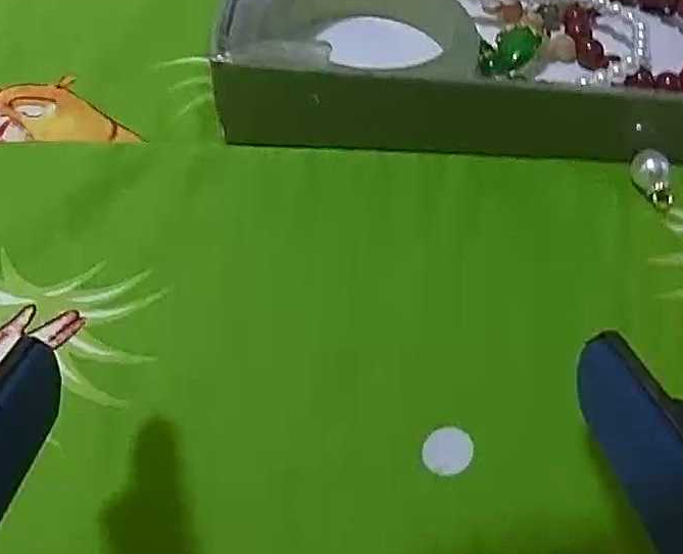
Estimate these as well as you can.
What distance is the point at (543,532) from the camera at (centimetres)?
13.2 cm.
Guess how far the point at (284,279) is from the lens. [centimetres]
16.7 cm.
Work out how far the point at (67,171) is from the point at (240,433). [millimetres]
100 mm.
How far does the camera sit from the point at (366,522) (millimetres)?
133 mm.
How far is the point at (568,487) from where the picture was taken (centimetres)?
13.8 cm.
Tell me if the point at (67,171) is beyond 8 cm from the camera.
Yes.
